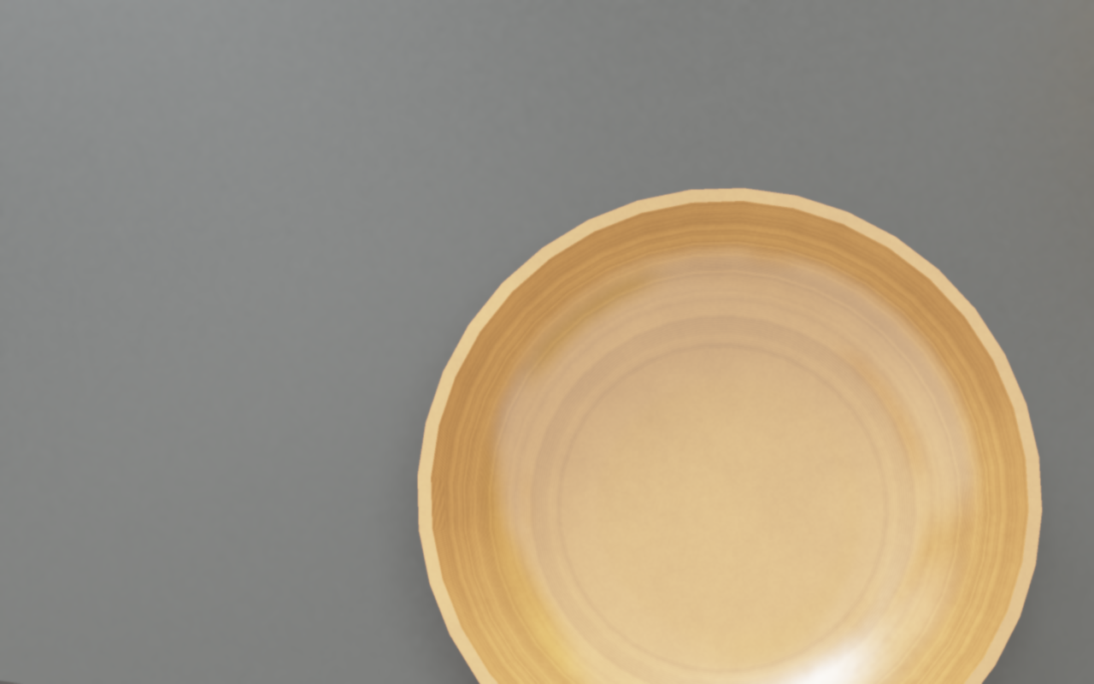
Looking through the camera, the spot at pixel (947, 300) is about 68.1 centimeters away.
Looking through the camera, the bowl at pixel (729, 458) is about 70.3 centimeters away.
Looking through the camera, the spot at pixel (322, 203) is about 71.8 centimeters away.
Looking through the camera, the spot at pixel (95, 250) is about 71.7 centimeters away.
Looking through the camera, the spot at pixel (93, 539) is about 70.5 centimeters away.
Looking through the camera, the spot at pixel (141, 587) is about 70.3 centimeters away.
